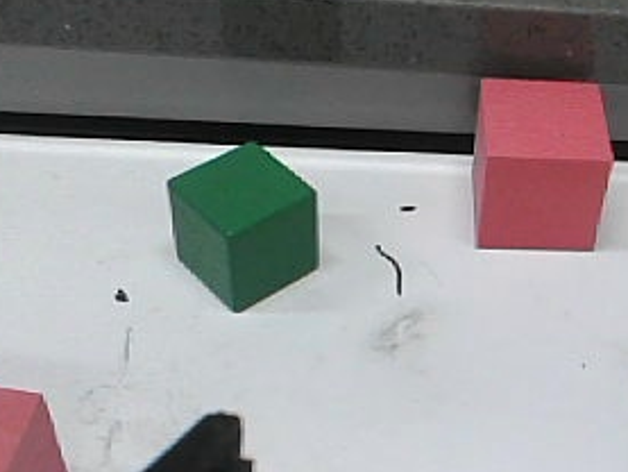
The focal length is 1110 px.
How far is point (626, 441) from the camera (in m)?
0.472
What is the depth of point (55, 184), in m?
0.555
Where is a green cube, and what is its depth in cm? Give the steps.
Pixel: (243, 212)
Edge pixels: (182, 258), (308, 187)
Size in the image = √((308 - 182)² + (258 - 187)²) = 145 px
True size ≈ 6.9 cm
Distance = focal length · true size / size in the image = 1110 · 6.9 / 145 = 52.8 cm
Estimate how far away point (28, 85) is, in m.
0.568
